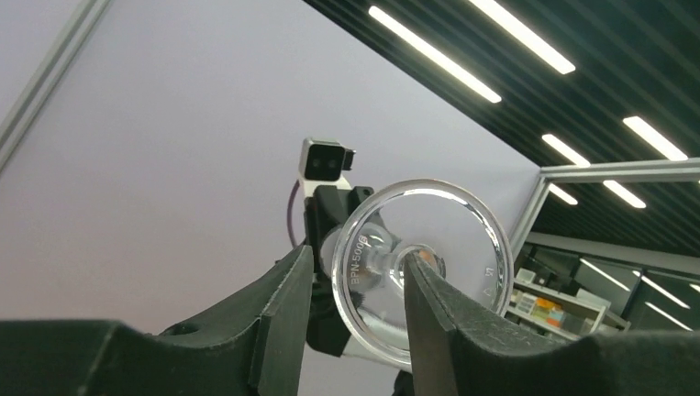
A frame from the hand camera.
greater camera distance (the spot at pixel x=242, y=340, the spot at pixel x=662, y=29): the spot at pixel x=662, y=29
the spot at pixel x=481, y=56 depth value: 2.6 m
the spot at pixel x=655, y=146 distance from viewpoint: 2.5 m
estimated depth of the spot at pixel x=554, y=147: 3.2 m
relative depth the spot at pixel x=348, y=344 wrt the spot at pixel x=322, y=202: 0.1 m
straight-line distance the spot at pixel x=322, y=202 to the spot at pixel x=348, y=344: 0.2 m
